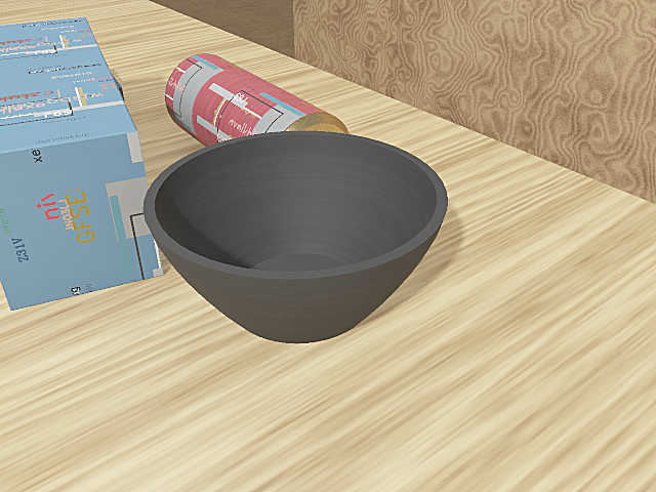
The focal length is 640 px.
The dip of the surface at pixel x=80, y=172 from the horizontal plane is 90°.
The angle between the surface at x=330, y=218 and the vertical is 32°.
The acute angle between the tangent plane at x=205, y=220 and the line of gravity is 29°.
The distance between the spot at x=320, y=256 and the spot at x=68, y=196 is 11 cm.
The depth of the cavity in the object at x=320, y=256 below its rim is 5 cm.
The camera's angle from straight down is 57°.
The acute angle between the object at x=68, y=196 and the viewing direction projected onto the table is 23°.
